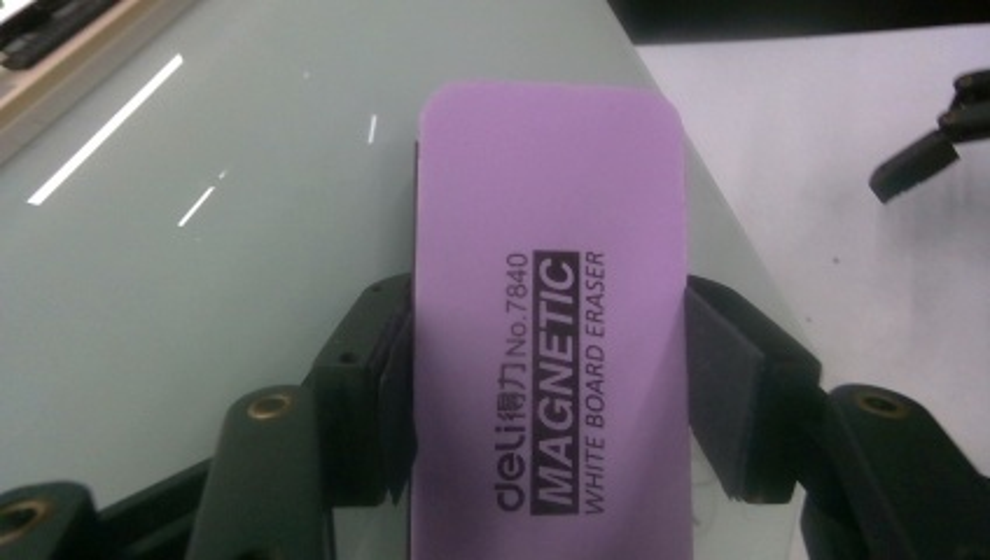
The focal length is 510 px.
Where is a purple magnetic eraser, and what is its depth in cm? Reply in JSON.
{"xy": [552, 472], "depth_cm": 7.8}
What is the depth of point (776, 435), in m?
0.070
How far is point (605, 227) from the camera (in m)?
0.082
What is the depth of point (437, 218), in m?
0.082
